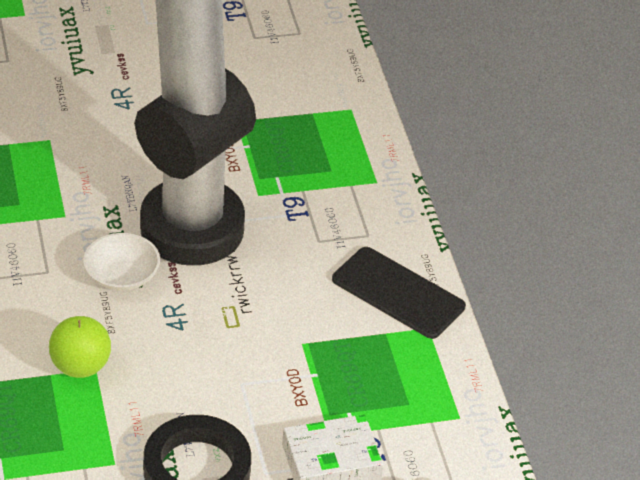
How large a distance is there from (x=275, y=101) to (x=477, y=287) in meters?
0.840

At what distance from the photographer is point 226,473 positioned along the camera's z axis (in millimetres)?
2207

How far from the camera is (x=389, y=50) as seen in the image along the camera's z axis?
381.6cm

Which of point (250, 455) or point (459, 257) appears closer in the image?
point (250, 455)

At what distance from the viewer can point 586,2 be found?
3.953 metres

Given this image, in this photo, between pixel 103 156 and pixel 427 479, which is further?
pixel 103 156

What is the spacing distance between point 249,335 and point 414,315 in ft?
0.622

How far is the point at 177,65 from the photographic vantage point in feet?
7.476

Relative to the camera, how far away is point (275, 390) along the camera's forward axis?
91.51 inches

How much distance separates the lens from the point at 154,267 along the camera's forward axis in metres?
2.419

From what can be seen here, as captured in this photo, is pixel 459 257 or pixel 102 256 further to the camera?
pixel 459 257

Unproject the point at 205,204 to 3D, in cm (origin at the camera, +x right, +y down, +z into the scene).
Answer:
(-13.1, -4.0, 241.7)

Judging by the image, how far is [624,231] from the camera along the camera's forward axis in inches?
138.61

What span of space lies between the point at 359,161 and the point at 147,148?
1.086 feet

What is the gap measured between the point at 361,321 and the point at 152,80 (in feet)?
1.567

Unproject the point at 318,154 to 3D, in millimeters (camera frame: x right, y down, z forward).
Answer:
(-2, -105, 2601)

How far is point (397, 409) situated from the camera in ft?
7.599
